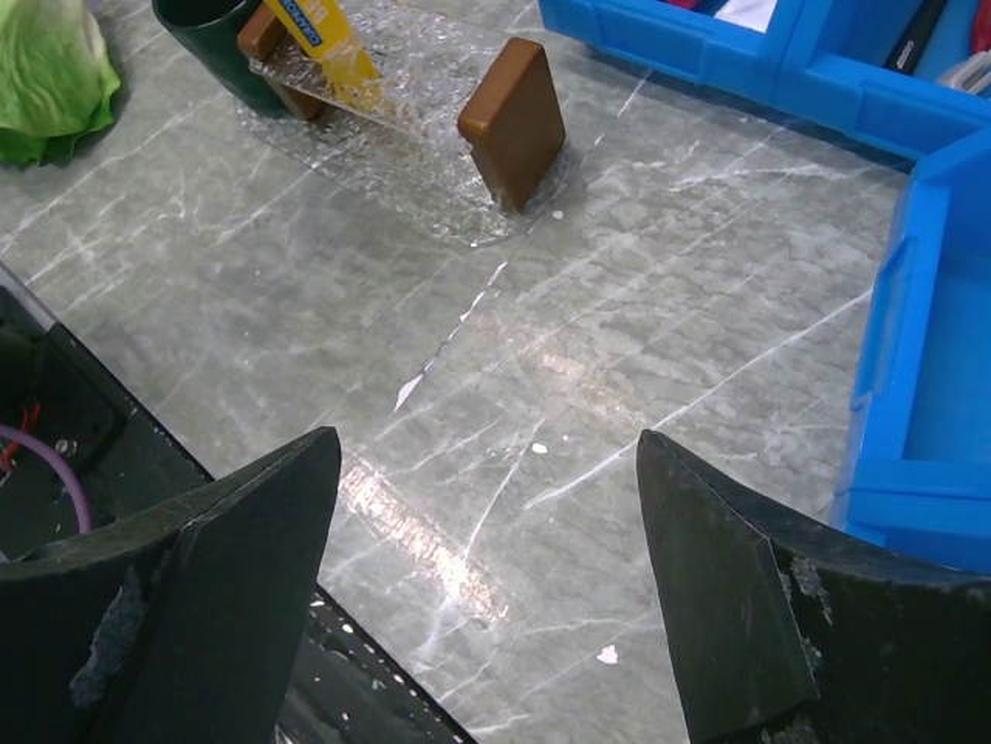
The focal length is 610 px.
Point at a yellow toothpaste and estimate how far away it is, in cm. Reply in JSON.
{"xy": [325, 31], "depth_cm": 35.0}
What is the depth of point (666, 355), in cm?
32.8
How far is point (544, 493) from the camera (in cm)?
32.3
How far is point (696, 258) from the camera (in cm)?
34.0
